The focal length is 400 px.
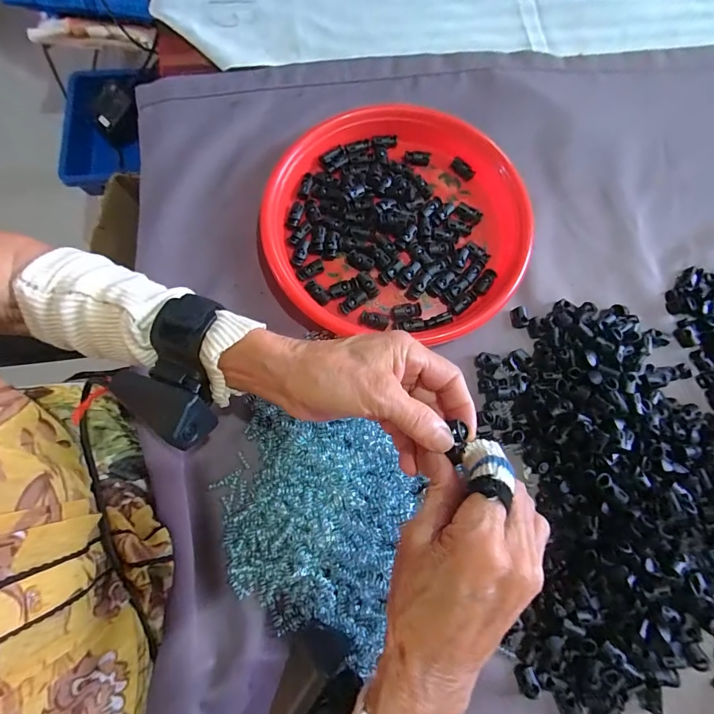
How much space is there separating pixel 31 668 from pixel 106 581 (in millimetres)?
87

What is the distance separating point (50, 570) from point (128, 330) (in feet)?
0.450

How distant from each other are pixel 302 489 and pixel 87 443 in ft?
0.555

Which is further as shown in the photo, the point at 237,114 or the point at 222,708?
the point at 237,114

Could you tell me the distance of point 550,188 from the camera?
1.428ft

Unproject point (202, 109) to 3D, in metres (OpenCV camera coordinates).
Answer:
(-0.171, -0.274, 0.439)

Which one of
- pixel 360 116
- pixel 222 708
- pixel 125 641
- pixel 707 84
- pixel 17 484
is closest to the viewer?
pixel 17 484

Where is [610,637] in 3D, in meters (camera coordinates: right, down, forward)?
(0.199, 0.220, 0.311)

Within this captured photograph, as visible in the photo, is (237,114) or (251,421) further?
(237,114)

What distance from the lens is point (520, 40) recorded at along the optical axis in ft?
1.545

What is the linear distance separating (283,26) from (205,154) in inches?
7.73

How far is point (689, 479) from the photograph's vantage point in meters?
0.333

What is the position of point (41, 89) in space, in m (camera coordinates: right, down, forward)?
(-1.122, -0.953, 1.409)

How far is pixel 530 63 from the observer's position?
0.453 m

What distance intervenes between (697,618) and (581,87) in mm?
533

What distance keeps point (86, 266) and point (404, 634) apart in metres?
0.291

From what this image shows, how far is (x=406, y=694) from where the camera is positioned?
0.187 metres

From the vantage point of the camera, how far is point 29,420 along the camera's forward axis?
25.2cm

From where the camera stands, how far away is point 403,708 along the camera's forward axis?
0.186 meters

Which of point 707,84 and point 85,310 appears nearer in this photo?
point 85,310

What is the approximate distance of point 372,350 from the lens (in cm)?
23.6

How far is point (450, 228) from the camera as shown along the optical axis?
15.75 inches

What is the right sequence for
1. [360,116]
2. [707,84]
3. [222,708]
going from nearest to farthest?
[222,708]
[360,116]
[707,84]
